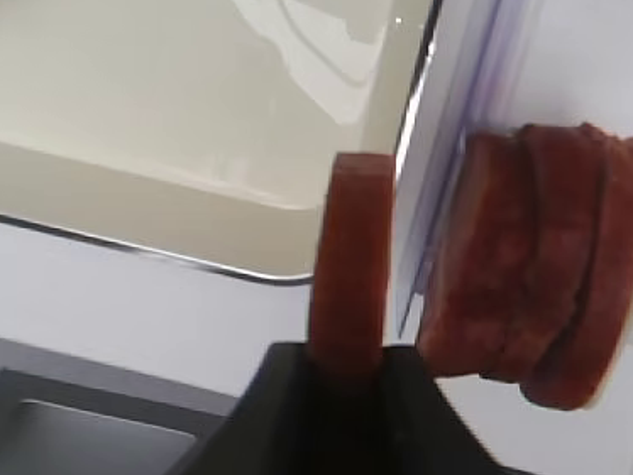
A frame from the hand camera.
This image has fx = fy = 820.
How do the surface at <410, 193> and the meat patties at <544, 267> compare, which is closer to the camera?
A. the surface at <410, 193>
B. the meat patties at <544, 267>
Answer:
B
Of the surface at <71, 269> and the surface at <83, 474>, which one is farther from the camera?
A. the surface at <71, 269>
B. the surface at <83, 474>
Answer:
B
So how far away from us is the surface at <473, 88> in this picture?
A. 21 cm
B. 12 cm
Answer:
A
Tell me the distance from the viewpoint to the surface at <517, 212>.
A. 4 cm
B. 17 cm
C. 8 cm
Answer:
B
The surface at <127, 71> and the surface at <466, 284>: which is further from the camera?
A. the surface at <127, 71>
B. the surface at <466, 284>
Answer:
A
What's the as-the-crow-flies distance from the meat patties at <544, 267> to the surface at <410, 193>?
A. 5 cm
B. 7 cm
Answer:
B
